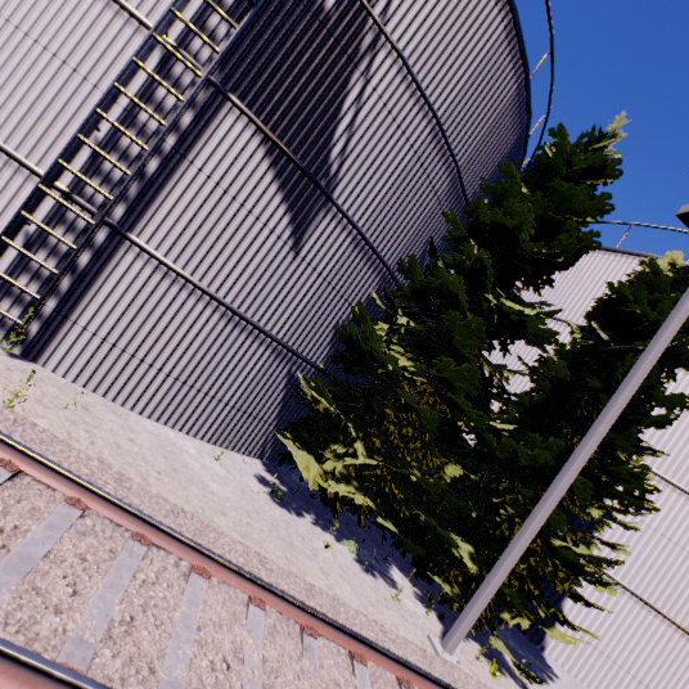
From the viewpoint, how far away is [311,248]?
895 centimetres

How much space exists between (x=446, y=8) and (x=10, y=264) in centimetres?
979

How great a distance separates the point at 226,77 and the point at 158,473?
6976 millimetres

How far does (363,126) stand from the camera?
8.71 metres

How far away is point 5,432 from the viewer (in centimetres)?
468

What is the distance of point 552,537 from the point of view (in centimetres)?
948

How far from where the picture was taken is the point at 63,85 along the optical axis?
6.91m

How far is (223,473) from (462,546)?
598cm

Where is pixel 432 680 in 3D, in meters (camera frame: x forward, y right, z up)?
(5.38, 1.18, -4.53)

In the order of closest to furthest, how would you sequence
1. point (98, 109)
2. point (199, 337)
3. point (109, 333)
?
point (98, 109) → point (109, 333) → point (199, 337)

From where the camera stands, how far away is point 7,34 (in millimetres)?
6830

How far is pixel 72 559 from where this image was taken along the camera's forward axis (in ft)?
12.0

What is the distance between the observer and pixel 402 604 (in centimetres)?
796

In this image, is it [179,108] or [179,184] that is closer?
[179,108]

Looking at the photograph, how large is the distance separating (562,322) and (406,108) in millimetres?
9291

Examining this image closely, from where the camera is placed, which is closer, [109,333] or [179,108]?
[179,108]

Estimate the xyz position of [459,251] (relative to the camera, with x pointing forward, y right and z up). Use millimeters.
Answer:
(11862, 3234, 2611)

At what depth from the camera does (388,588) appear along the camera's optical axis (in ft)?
27.1

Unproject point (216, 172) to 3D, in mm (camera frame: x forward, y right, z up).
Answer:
(7686, -2380, 3156)

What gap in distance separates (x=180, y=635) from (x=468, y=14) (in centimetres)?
1200

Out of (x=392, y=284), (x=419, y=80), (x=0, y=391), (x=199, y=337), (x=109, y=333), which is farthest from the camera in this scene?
(x=392, y=284)

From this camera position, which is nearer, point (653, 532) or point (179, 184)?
point (179, 184)

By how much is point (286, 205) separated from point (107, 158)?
3.15 metres
